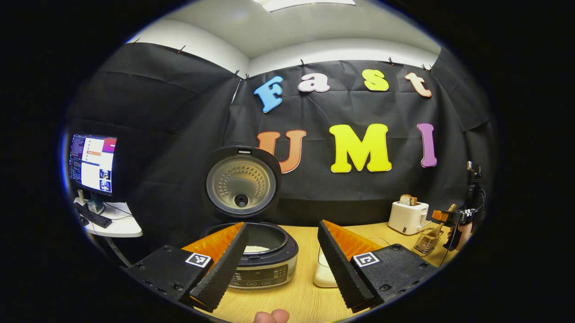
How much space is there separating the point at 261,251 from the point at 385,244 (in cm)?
49.6

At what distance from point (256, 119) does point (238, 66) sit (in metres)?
1.324

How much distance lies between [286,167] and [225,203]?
1.589 feet

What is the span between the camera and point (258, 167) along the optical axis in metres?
0.369

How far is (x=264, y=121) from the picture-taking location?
36.85 inches

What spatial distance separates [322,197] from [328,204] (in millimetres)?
56

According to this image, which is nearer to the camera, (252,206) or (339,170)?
(252,206)

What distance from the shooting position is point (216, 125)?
3.054ft

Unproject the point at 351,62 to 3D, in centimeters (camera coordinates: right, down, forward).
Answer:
(47.1, -83.2, 73.3)

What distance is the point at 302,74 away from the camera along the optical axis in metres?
0.886

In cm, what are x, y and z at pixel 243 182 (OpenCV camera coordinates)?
(-11.9, 6.5, 37.4)

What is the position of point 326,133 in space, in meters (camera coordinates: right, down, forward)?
(0.213, -0.174, 0.756)

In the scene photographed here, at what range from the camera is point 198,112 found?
801 millimetres

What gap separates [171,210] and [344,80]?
1.441 metres

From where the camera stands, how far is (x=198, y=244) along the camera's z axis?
0.265ft

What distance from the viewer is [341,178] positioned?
2.272 ft

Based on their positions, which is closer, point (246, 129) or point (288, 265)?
point (288, 265)

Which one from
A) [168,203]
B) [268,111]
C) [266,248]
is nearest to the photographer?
[266,248]

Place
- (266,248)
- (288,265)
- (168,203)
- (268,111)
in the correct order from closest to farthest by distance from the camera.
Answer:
(288,265) → (266,248) → (168,203) → (268,111)

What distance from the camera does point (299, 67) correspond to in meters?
0.907

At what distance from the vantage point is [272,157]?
36.3cm

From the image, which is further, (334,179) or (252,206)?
(334,179)

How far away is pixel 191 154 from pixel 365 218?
3.667 ft
